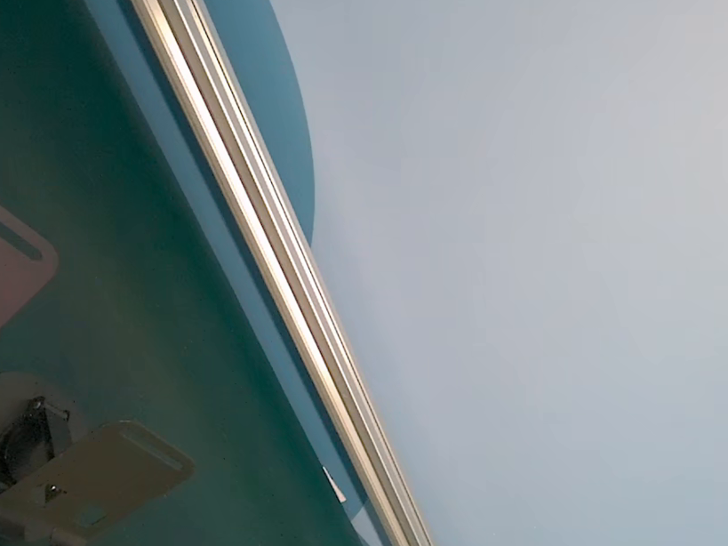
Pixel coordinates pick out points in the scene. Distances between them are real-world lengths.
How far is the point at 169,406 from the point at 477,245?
0.24 meters

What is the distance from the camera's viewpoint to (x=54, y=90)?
1.232ft

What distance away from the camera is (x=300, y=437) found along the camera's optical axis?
0.54 meters

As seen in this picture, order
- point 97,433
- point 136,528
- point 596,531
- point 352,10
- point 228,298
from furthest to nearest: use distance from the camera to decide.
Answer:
point 596,531 → point 228,298 → point 352,10 → point 136,528 → point 97,433

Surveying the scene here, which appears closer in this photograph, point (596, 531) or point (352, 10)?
point (352, 10)

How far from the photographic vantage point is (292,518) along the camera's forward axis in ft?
1.66

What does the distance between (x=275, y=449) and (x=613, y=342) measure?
279 mm

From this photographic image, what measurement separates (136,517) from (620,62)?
379 millimetres

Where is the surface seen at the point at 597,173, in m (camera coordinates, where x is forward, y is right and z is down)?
(0.395, 0.140, -0.052)

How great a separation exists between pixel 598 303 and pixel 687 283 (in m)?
0.05

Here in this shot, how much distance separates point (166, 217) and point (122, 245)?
0.05m

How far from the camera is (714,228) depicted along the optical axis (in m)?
0.39

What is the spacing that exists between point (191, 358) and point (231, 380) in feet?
0.15

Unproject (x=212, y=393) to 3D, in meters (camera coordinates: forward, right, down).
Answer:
(0.445, -0.119, 0.089)

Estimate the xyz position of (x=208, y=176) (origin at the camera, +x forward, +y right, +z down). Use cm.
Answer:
(46.6, -12.2, -6.6)

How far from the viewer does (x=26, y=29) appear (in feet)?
1.21

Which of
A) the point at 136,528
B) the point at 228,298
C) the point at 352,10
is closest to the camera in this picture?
the point at 136,528

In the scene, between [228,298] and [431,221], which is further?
[228,298]

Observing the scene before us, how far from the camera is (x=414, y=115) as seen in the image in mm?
409

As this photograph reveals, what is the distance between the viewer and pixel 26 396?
30.6 cm

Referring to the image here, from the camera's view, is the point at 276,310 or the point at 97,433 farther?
the point at 276,310

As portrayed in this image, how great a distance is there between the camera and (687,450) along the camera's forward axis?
463 mm

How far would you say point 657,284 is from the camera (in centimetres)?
41.4
